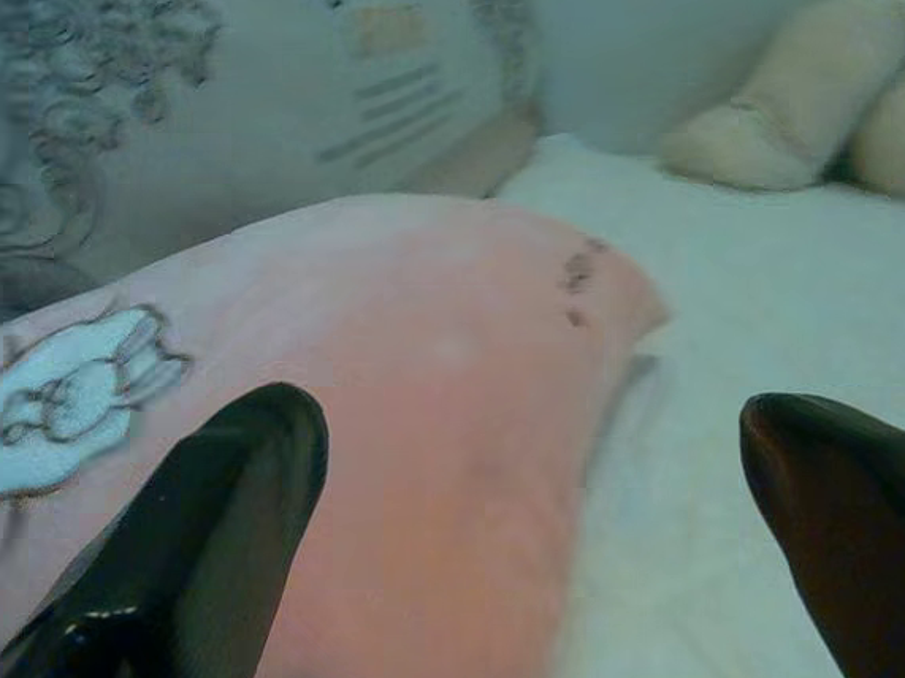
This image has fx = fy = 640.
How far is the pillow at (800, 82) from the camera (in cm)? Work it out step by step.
Real span ≈ 18.5 cm
Edges: (768, 49), (848, 132)
Span in pixels = √((848 - 768)² + (132 - 49)²) = 115 px
Distance from the camera = focal length × real span / span in pixels = 640 × 18.5 / 115 = 103.0 cm
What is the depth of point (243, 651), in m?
0.073
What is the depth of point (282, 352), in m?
0.239
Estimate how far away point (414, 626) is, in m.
0.182
